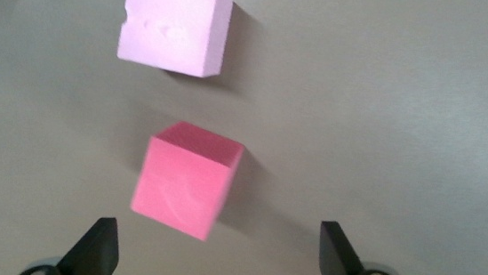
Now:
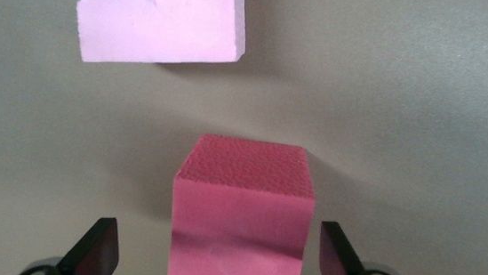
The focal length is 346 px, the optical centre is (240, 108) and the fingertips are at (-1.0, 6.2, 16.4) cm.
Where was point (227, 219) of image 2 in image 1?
[177, 170]
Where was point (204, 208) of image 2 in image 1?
[164, 159]
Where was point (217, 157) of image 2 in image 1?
[182, 134]
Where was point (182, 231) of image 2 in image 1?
[148, 171]
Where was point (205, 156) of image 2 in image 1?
[176, 131]
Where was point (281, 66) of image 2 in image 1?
[240, 88]
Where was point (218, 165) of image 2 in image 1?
[181, 137]
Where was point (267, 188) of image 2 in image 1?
[205, 156]
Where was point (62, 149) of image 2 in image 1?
[87, 110]
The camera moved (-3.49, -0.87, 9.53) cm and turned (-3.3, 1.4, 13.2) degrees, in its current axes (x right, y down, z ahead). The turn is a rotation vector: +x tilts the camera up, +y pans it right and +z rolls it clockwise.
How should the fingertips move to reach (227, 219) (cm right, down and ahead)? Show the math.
In image 1: (177, 170)
Lens distortion: small
With the camera's turn undone = (177, 170) rotated by (3.3, -1.4, -13.2) degrees = (182, 164)
Parallax in y = 164 - 219 = -55 px
Pixels from centre = 164 - 108 = 56 px
Depth = (focal length * move down - pixels from centre * move ahead) / parallax = (346 * (-0.87) - 56 * 9.53) / (-55) = (-301.02 - 533.68) / (-55) = -834.7 / (-55) = 15.2 cm
Right of the camera = (x - centre x) * depth / focal length = (227 - 240) * 15.2 / 346 = -0.6 cm
Down from the camera = (y - centre y) * depth / focal length = (219 - 108) * 15.2 / 346 = 4.9 cm
Offset = (right, down, depth) - fingertips = (-0.6, 4.9, 15.2) - (-1.0, 6.2, 16.4) = (0.4, -1.3, -1.2) cm
Would closing now pinch that exact spot? maybe
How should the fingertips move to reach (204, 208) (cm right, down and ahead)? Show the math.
In image 1: (164, 159)
Lens distortion: small
With the camera's turn undone = (164, 159) rotated by (3.3, -1.4, -13.2) degrees = (167, 156)
Parallax in y = 156 - 208 = -52 px
Pixels from centre = 156 - 108 = 48 px
Depth = (focal length * move down - pixels from centre * move ahead) / parallax = (346 * (-0.87) - 48 * 9.53) / (-52) = (-301.02 - 457.44) / (-52) = -758.46 / (-52) = 14.6 cm
Right of the camera = (x - centre x) * depth / focal length = (204 - 240) * 14.6 / 346 = -1.5 cm
Down from the camera = (y - centre y) * depth / focal length = (208 - 108) * 14.6 / 346 = 4.2 cm
Offset = (right, down, depth) - fingertips = (-1.5, 4.2, 14.6) - (-1.0, 6.2, 16.4) = (-0.5, -2.0, -1.8) cm
Would closing now pinch that exact spot? no
